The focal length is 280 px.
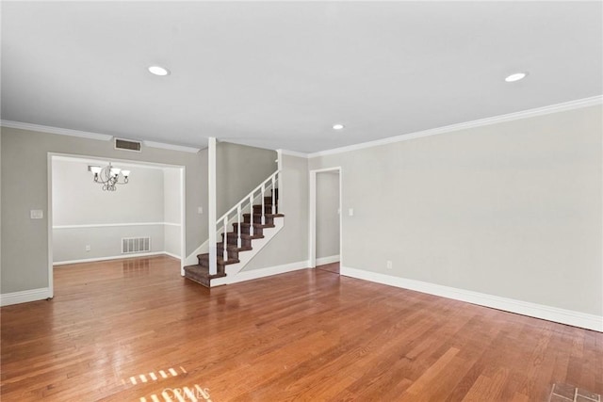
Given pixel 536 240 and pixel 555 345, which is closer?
pixel 555 345

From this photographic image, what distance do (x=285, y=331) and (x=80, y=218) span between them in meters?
6.18

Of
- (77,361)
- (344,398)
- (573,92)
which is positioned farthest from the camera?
(573,92)

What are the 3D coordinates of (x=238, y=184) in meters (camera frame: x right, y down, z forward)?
(-1.34, -0.34, 5.89)

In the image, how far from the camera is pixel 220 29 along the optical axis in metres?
1.76

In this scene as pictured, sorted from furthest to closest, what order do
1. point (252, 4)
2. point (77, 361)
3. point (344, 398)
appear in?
1. point (77, 361)
2. point (344, 398)
3. point (252, 4)

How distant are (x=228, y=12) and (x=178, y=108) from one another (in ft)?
6.24

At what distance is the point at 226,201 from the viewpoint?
5730 millimetres

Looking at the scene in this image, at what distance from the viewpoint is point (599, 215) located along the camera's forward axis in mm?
2875

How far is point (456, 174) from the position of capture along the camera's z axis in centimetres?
385

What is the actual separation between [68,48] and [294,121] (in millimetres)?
2350

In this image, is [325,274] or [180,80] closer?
[180,80]

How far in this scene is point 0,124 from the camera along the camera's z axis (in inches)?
143

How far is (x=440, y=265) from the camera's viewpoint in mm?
3990

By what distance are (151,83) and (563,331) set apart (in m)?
4.78

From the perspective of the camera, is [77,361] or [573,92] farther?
[573,92]

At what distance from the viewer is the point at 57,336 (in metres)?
2.79

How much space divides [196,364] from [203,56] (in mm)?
2453

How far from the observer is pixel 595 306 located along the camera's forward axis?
2.88 metres

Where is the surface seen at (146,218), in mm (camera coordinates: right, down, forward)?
(-4094, 473, 7305)

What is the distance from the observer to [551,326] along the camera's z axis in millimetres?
3000

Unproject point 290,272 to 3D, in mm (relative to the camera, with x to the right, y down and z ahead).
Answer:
(-214, 1411, 5449)

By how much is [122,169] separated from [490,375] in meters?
7.37
